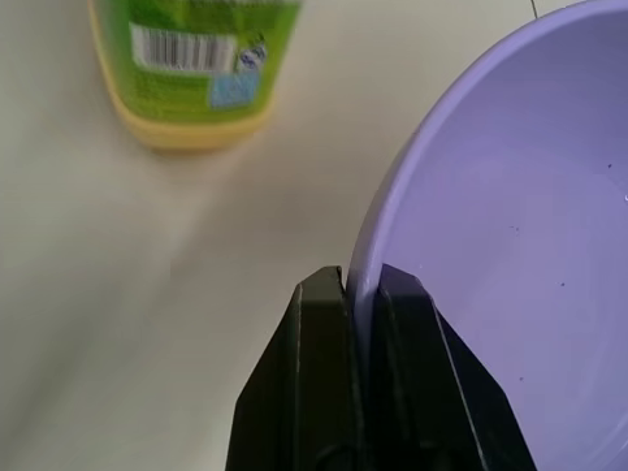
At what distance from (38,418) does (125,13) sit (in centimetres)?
14.0

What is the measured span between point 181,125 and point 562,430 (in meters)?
0.152

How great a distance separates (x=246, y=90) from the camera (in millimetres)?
174

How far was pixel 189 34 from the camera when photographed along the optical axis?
14.5cm

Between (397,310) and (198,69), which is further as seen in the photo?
(198,69)

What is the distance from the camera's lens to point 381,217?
78 millimetres

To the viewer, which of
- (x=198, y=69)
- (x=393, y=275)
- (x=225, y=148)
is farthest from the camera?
(x=225, y=148)

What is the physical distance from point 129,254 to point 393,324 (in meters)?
0.155

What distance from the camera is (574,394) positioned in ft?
0.447

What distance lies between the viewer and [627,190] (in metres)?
0.138

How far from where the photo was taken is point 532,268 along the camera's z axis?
132 mm

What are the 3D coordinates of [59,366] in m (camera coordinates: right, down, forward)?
(-0.093, 0.048, 0.188)

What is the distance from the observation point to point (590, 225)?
136 millimetres

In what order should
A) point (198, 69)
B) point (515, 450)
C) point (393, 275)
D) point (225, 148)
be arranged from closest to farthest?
point (515, 450)
point (393, 275)
point (198, 69)
point (225, 148)

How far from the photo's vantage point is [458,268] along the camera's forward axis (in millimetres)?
125

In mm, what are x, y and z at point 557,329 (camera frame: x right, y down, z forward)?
(65, 25, 135)

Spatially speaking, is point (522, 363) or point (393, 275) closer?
point (393, 275)

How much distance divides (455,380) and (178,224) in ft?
0.535

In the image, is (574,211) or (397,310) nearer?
(397,310)

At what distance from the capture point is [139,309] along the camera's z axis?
19.8 cm

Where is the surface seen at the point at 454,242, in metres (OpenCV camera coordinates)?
(0.034, 0.002, 0.124)

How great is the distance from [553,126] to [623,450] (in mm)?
92
